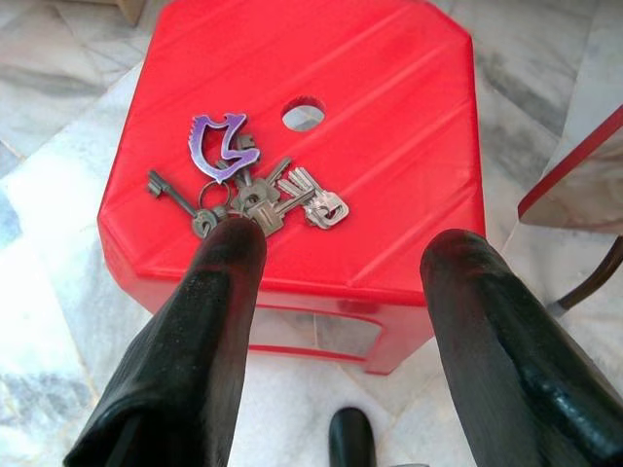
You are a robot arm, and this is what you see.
Query: I need to know which of point (218,89) and point (504,20) is farther from the camera.
Result: point (504,20)
Query: For point (329,329) and point (453,356), how much farther from the camera is the first, in inches? Digits only.
Result: 18.8
Query: Seen from the camera, which is farther off, point (93,332) or point (2,107)?
Result: point (2,107)
Query: How far off is point (18,347) from whoever took this picture, in inches? Digits only.
Result: 26.2
Query: what's the real distance point (93,332) to point (218,89)
Measure in inches. Digits only.
Result: 21.8
